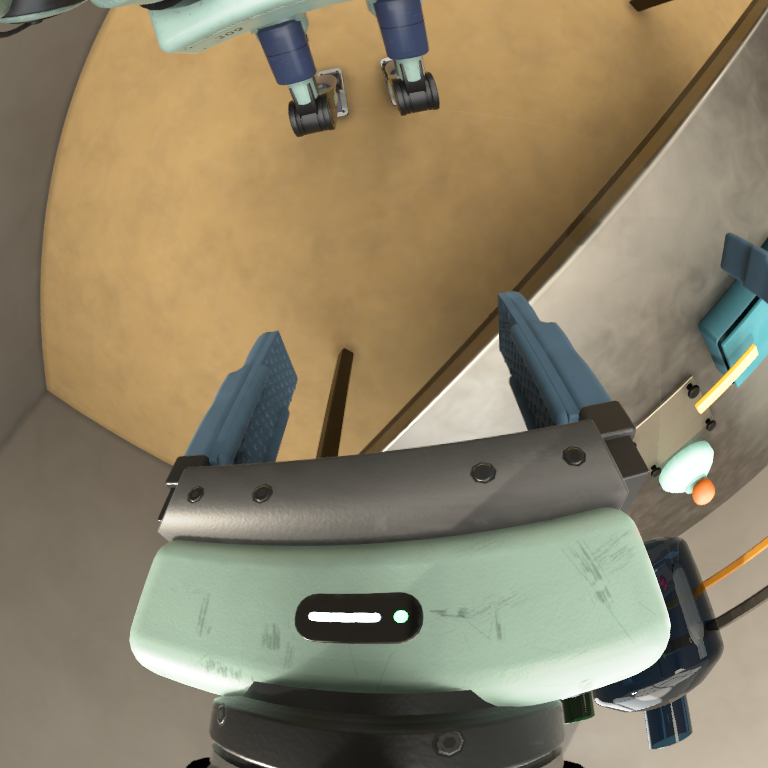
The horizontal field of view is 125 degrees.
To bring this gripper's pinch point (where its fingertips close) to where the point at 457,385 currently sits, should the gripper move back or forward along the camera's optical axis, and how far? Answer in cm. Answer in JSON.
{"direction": "forward", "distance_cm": 30.4}

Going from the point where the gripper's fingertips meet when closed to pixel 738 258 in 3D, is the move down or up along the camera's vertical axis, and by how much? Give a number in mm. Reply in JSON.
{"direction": "up", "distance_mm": 65}

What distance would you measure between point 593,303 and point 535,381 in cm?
36.5

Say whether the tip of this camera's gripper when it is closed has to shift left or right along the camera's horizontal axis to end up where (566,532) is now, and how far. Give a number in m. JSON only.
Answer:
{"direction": "right", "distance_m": 0.026}

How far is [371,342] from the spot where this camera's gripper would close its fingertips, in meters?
1.180

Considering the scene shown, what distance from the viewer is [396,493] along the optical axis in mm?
61

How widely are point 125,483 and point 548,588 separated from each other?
2.226 meters

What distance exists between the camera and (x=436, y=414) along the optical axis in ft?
1.603

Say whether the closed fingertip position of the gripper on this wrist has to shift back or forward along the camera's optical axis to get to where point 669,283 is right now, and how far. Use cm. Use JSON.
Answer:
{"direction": "forward", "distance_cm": 19.3}

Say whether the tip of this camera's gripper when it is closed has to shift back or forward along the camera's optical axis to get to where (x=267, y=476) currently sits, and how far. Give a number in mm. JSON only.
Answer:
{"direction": "back", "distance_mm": 83}

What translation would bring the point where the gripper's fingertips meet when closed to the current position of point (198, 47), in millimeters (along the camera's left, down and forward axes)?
(224, -381, 86)

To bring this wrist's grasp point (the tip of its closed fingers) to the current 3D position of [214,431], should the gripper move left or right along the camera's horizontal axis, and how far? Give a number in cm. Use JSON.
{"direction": "left", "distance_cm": 5.5}

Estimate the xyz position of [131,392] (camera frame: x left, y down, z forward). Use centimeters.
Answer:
(131.7, 4.4, 151.1)

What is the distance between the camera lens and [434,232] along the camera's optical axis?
1.061 meters

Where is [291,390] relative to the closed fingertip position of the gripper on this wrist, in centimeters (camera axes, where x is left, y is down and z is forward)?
(4.4, 2.3, 0.2)

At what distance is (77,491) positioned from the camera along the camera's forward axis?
1351 millimetres

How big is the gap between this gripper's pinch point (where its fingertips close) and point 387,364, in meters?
1.233

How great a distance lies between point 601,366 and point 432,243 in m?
0.799

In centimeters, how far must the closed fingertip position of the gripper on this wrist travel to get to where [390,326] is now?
114.4

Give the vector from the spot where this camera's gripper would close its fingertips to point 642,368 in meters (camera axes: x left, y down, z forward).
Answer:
(-0.385, -0.003, 0.277)
